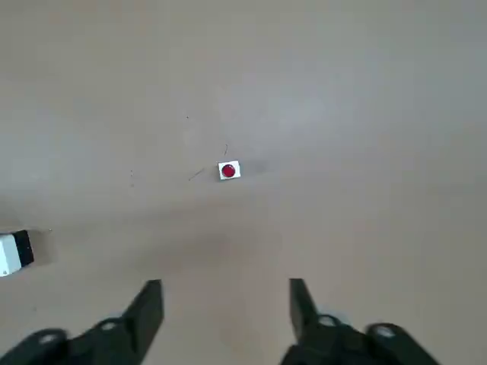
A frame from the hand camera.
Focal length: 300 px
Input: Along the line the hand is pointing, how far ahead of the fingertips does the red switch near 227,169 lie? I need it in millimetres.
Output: Still 359 millimetres.
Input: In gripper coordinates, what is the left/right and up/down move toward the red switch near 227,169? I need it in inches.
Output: Go 0.8 inches to the left and 1.5 inches up.
